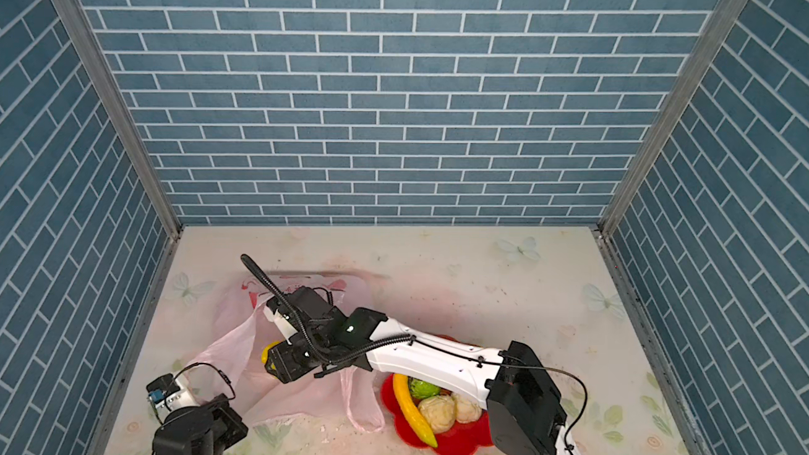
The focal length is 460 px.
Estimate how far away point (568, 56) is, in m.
0.916
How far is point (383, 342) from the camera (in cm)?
59.4
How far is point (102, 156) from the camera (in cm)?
95.7
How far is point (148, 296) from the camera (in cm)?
114.2
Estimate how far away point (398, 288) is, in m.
1.096
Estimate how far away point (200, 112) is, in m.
1.008
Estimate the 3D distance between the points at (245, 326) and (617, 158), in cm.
95.7
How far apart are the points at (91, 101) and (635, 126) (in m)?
1.180
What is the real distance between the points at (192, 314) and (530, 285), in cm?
81.7
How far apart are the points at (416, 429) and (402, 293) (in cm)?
35.0
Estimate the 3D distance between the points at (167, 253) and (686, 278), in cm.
125.6
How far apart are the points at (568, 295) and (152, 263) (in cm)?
104.8
